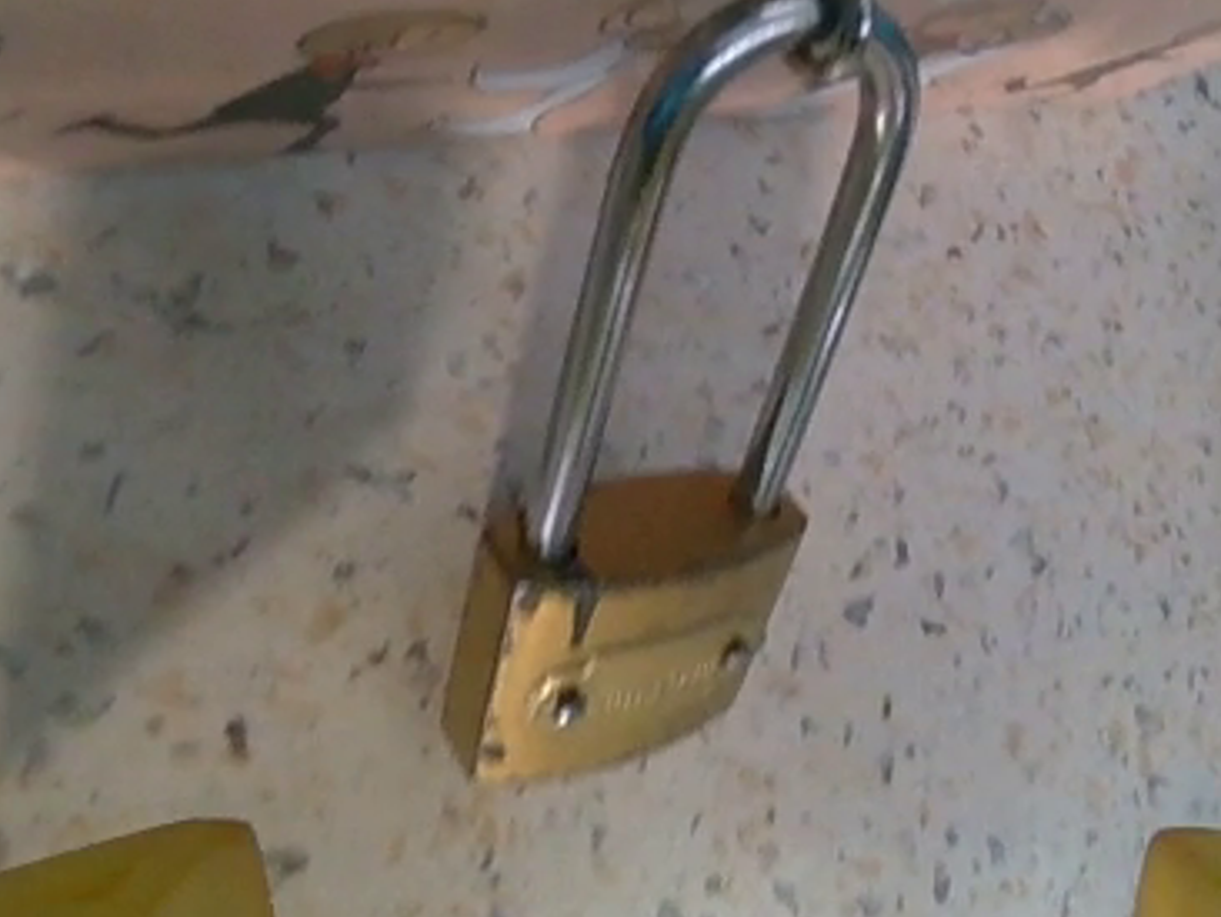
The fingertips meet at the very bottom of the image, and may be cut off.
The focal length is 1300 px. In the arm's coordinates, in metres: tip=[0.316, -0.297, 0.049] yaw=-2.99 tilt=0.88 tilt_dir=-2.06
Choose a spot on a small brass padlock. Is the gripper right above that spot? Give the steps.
Small brass padlock: pixel (615, 625)
Going straight down, the gripper lands at: (473, 843)
Gap right in the image: about 0.001 m
Gap up in the image: about 0.020 m
Image right, in the arm's axes = (cos(yaw), sin(yaw)) = (cos(-2.99), sin(-2.99)) = (-0.989, -0.151)
Image up, in the arm's axes = (-sin(yaw), cos(yaw)) = (0.151, -0.989)
Move = gap right * image right + gap up * image up = 0.001 * (-0.989, -0.151) + 0.020 * (0.151, -0.989) = (0.002, -0.020) m
New position = tip + move = (0.316, -0.297) + (0.002, -0.020) = (0.318, -0.317) m
Length of the move = sqrt(0.002^2 + (-0.020)^2) = 0.02010 m
Lined up (within 0.02 m)? 0.02010 >= 0.02, so no
